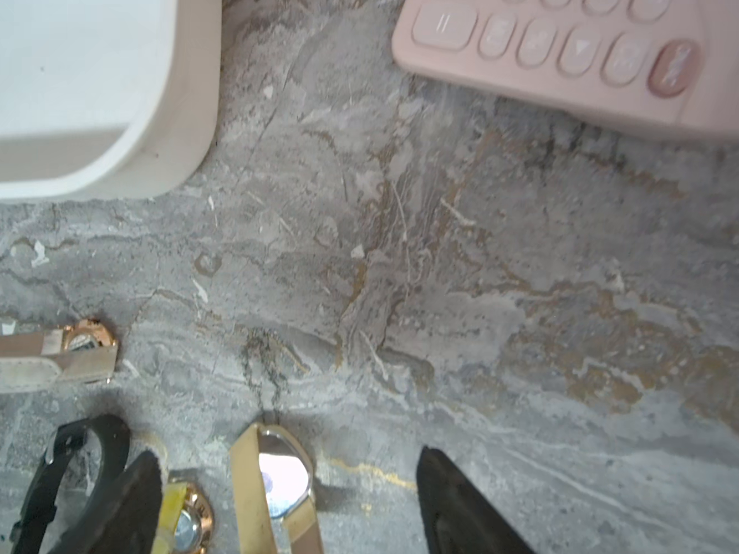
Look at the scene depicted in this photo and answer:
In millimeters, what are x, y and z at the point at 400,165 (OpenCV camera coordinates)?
(12, -48, 175)

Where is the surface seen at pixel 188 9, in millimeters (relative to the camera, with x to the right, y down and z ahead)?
(-67, -93, 123)

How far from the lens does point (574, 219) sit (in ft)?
0.57

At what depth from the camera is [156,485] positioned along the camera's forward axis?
0.248 feet

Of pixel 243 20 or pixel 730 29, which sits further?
pixel 243 20

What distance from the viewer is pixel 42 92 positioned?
178 millimetres

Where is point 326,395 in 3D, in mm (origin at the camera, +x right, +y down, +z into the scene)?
(-22, 51, 175)

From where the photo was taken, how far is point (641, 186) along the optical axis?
0.566ft

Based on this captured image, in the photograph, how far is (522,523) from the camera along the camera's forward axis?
0.17m

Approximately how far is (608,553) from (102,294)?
0.25 metres

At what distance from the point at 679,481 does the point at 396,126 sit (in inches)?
6.70

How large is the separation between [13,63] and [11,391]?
183mm

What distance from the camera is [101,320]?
179 millimetres

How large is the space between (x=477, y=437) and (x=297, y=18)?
0.20 metres

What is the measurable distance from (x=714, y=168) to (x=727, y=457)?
0.330 ft

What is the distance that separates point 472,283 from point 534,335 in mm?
31

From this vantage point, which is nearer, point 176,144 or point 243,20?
point 176,144

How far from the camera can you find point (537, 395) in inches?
6.79

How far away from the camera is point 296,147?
17.6 centimetres

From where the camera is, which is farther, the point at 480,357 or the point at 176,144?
the point at 480,357

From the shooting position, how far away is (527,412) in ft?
0.56
